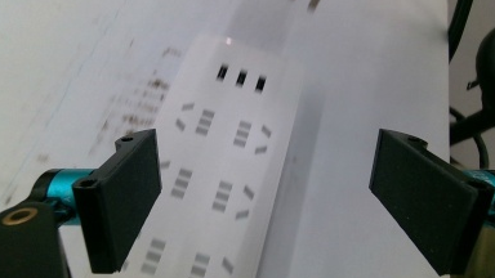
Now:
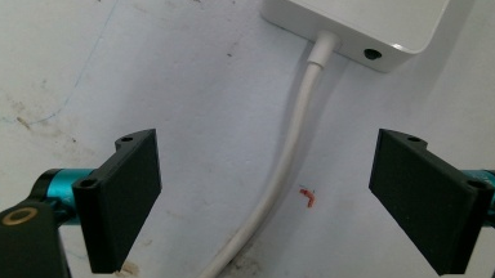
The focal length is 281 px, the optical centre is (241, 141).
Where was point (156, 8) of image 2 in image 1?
out of view
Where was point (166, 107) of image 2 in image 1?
out of view
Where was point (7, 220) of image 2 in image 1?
on the gripper
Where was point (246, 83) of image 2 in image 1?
out of view
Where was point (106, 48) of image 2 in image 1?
out of view
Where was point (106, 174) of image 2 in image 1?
on the gripper
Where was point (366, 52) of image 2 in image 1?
out of view
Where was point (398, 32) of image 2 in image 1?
out of view
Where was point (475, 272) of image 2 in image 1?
out of view
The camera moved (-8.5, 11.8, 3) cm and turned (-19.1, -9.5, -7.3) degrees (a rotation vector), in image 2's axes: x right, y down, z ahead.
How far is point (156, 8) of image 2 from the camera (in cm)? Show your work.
Same point in image 1: out of view, so can't triangulate
Estimated depth ≈ 16.7 cm
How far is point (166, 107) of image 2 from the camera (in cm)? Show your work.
Same point in image 1: out of view, so can't triangulate
Estimated depth ≈ 16.4 cm
